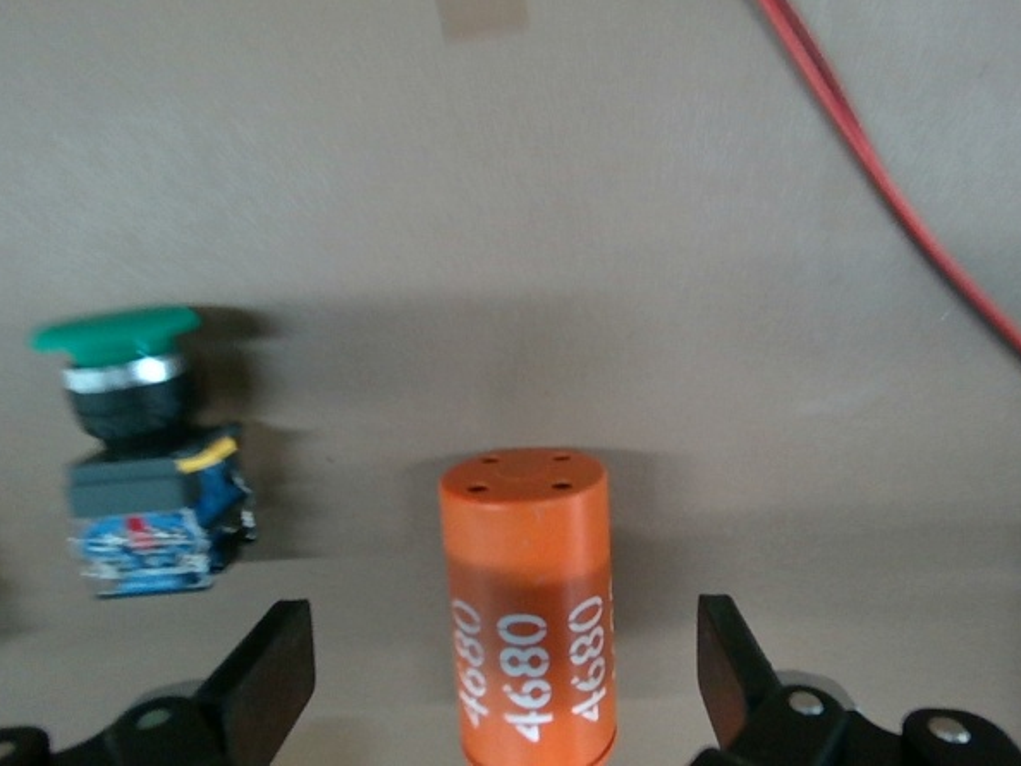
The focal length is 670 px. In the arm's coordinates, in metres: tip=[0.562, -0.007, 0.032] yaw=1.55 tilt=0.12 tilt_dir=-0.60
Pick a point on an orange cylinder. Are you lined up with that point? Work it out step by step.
Orange cylinder: pixel (530, 605)
Spot straight below the gripper: (508, 612)
Error right in the image ≈ 0.006 m
Error up in the image ≈ 0.005 m
Image right, in the arm's axes = (cos(yaw), sin(yaw)) = (cos(1.55), sin(1.55)) = (0.021, 1.000)
Image up, in the arm's axes = (-sin(yaw), cos(yaw)) = (-1.000, 0.021)
Move = error right · image right + error up · image up = 0.006 · (0.021, 1.000) + 0.005 · (-1.000, 0.021) = (-0.005, 0.006) m
Goal = tip + move = (0.562, -0.007) + (-0.005, 0.006) = (0.557, -0.001) m
Distance to move = √((-0.005)² + 0.006²) = 0.008 m
Lined up (within 0.02 m)? 0.008 < 0.02, so yes
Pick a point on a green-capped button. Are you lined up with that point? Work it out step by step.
Green-capped button: pixel (138, 457)
Spot straight below the gripper: (508, 612)
Error right in the image ≈ -0.101 m
Error up in the image ≈ 0.035 m
Image right, in the arm's axes = (cos(yaw), sin(yaw)) = (cos(1.55), sin(1.55)) = (0.021, 1.000)
Image up, in the arm's axes = (-sin(yaw), cos(yaw)) = (-1.000, 0.021)
Move = error right · image right + error up · image up = -0.101 · (0.021, 1.000) + 0.035 · (-1.000, 0.021) = (-0.037, -0.100) m
Goal = tip + move = (0.562, -0.007) + (-0.037, -0.100) = (0.525, -0.107) m
Distance to move = √((-0.037)² + (-0.100)²) = 0.107 m
Lined up (within 0.02 m)? 0.107 ≥ 0.02, so no
